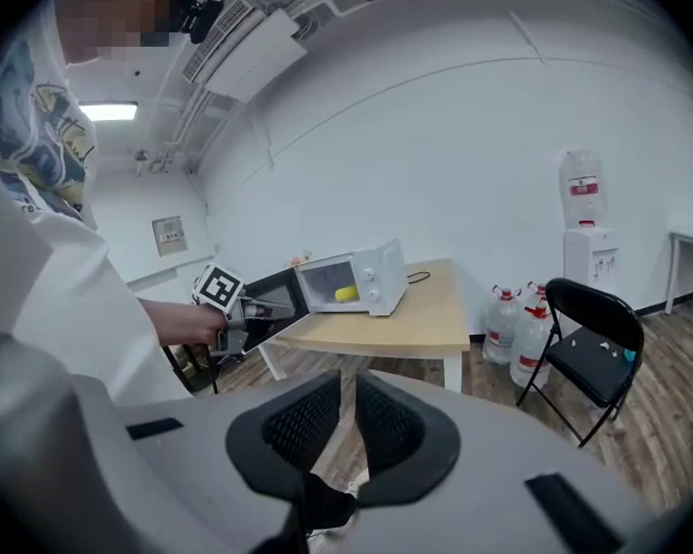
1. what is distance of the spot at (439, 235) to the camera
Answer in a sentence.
Relative to the camera, the spot at (439, 235) sits at a depth of 1.17 m.
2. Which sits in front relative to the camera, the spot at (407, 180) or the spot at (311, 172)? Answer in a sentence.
Of the two, the spot at (407, 180) and the spot at (311, 172), the one nearest the camera is the spot at (407, 180).
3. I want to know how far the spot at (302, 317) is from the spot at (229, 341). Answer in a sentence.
The vector from the spot at (302, 317) to the spot at (229, 341) has a length of 0.54 m.
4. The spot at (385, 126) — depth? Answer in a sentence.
In camera coordinates, the spot at (385, 126) has a depth of 1.12 m.
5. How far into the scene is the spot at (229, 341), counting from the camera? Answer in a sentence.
Along the camera's viewing axis, the spot at (229, 341) is 0.28 m out.
